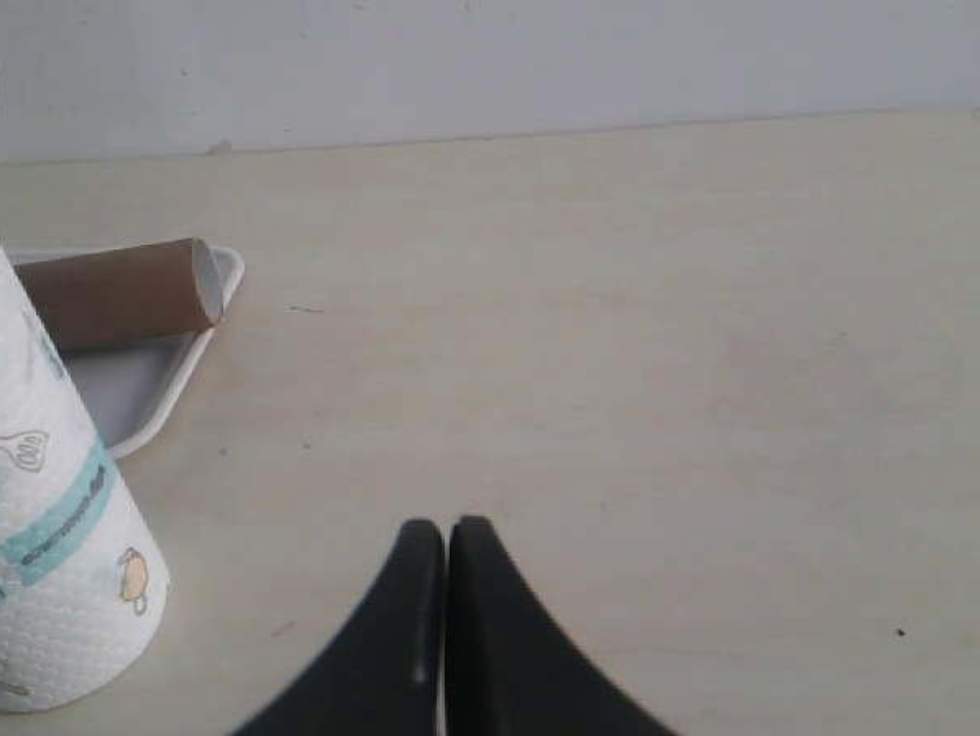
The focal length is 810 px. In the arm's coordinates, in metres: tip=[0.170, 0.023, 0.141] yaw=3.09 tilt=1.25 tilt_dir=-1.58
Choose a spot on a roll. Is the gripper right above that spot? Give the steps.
Roll: at (48, 567)
Going straight down, the gripper lands: below the picture
Error right in the picture ≈ -0.136 m
Error up in the picture ≈ 0.083 m
Picture right, in the arm's axes = (cos(yaw), sin(yaw)) = (cos(3.09), sin(3.09)) = (-0.999, 0.052)
Picture up, in the arm's axes = (-sin(yaw), cos(yaw)) = (-0.052, -0.999)
Move = error right × picture right + error up × picture up = -0.136 × (-0.999, 0.052) + 0.083 × (-0.052, -0.999) = (0.132, -0.090) m
Target = tip + move = (0.170, 0.023) + (0.132, -0.090) = (0.302, -0.067) m
Length of the move = √(0.132² + (-0.090)²) = 0.160 m
Lined up (within 0.02 m)? 0.160 ≥ 0.02, so no
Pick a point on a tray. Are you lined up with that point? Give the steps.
Tray: at (132, 386)
Going straight down, the gripper lands: below the picture
Error right in the picture ≈ -0.182 m
Error up in the picture ≈ 0.244 m
Picture right, in the arm's axes = (cos(yaw), sin(yaw)) = (cos(3.09), sin(3.09)) = (-0.999, 0.052)
Picture up, in the arm's axes = (-sin(yaw), cos(yaw)) = (-0.052, -0.999)
Move = error right × picture right + error up × picture up = -0.182 × (-0.999, 0.052) + 0.244 × (-0.052, -0.999) = (0.169, -0.253) m
Target = tip + move = (0.170, 0.023) + (0.169, -0.253) = (0.339, -0.230) m
Length of the move = √(0.169² + (-0.253)²) = 0.304 m
Lined up (within 0.02 m)? 0.304 ≥ 0.02, so no
